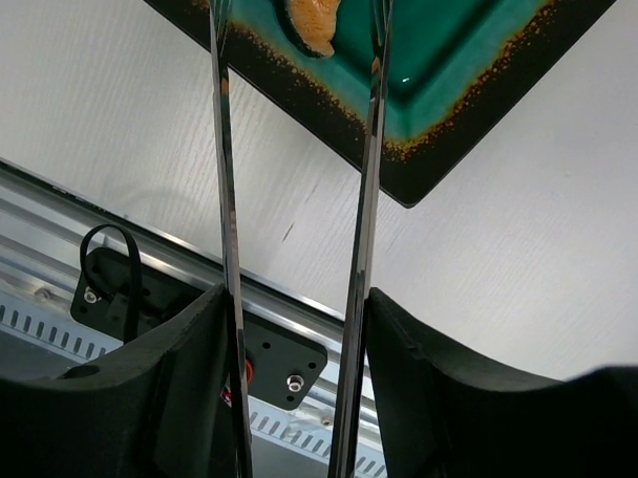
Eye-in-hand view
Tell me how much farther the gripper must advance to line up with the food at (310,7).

15.5 cm or so.

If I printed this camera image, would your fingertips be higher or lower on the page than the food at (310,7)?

In the camera image, the fingertips appear lower than the food at (310,7).

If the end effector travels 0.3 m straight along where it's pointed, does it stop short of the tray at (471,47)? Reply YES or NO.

NO

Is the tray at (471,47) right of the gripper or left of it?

Right, no doubt.

